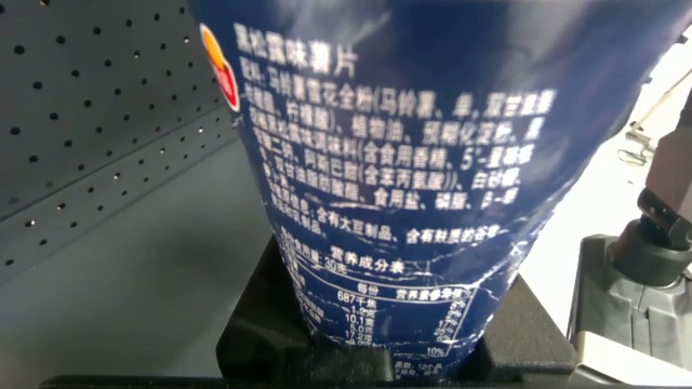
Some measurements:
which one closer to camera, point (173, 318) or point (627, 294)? point (173, 318)
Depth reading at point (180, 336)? 260 mm
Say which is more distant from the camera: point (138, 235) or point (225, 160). point (225, 160)
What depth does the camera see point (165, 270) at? 293 mm
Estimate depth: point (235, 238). 331 mm
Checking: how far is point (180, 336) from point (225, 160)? 199 mm
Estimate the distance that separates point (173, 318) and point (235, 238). 87 mm
